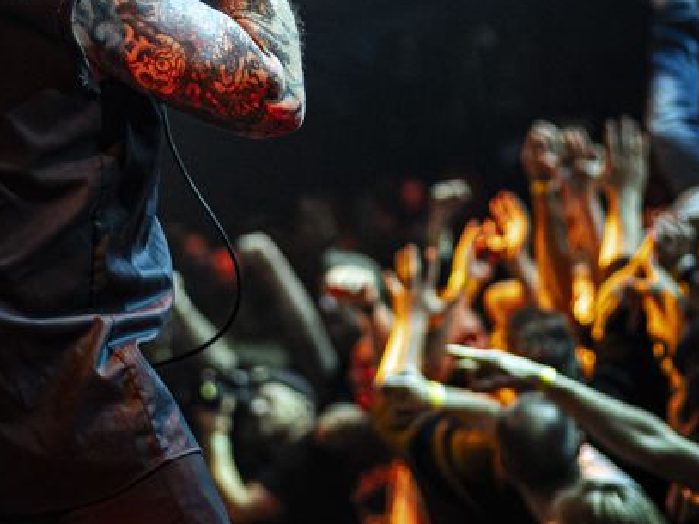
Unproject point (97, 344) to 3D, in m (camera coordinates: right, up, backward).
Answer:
(-0.27, -0.09, -1.69)

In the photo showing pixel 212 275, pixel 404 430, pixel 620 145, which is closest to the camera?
pixel 404 430

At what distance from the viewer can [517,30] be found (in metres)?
9.73

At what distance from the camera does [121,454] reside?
66.8 inches

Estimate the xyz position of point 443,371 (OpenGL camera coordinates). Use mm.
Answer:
(246, -284, -4157)

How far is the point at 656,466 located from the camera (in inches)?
130

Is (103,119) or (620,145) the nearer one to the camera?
(103,119)

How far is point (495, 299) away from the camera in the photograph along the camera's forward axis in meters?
4.90

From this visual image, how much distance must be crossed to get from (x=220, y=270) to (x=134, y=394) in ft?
18.5

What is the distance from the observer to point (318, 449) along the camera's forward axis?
4670 mm

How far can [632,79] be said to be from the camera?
10.00 m

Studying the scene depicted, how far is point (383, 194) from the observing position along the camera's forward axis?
27.9 feet

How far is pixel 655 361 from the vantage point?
437 centimetres

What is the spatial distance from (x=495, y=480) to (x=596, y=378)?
0.48 m

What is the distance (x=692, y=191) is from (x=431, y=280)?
1.80 metres

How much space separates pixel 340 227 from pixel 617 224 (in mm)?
3523

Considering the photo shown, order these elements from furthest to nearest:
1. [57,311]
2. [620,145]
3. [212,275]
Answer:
[212,275] > [620,145] > [57,311]

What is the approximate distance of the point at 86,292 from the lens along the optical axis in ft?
5.67

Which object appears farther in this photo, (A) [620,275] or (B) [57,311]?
(A) [620,275]

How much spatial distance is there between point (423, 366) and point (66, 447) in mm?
2499

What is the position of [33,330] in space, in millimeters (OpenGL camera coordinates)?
(-329, -71, -1678)

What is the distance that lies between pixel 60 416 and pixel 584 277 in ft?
11.6

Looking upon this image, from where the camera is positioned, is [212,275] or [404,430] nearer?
[404,430]
